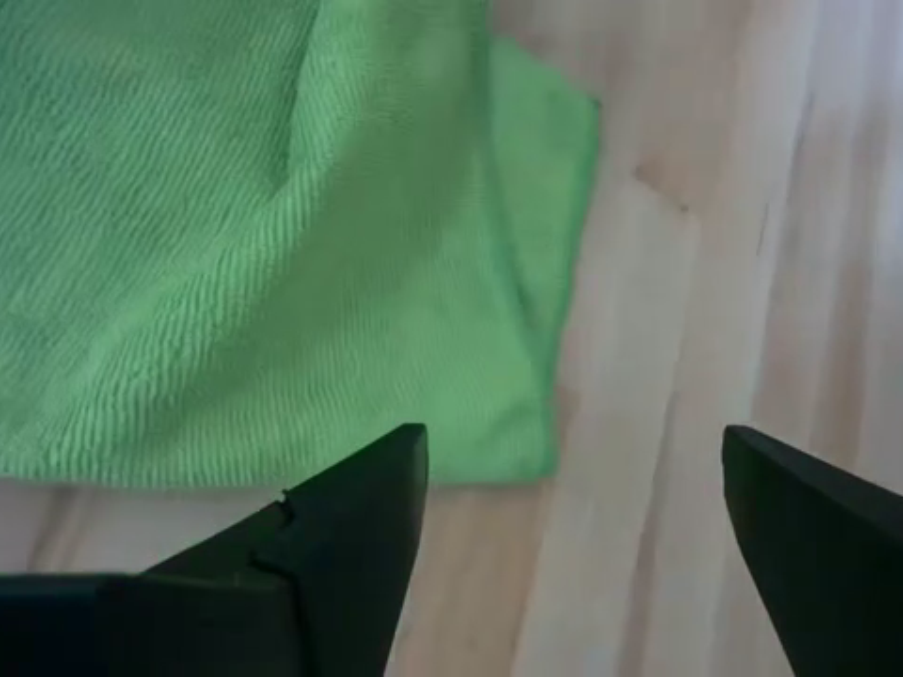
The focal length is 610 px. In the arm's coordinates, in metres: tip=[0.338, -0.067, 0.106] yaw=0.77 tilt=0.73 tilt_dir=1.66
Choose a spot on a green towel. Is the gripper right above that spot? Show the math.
Green towel: pixel (249, 190)
Spot straight below the gripper: (400, 457)
Error right in the picture ≈ -0.052 m
Error up in the picture ≈ 0.078 m
Picture right, in the arm's axes = (cos(yaw), sin(yaw)) = (cos(0.77), sin(0.77)) = (0.718, 0.696)
Picture up, in the arm's axes = (-sin(yaw), cos(yaw)) = (-0.696, 0.718)
Move = error right * picture right + error up * picture up = -0.052 * (0.718, 0.696) + 0.078 * (-0.696, 0.718) = (-0.092, 0.020) m
New position = tip + move = (0.338, -0.067) + (-0.092, 0.020) = (0.246, -0.047) m
Distance to move = sqrt((-0.092)^2 + 0.020^2) = 0.094 m
Lined up (within 0.02 m)? 0.094 >= 0.02, so no
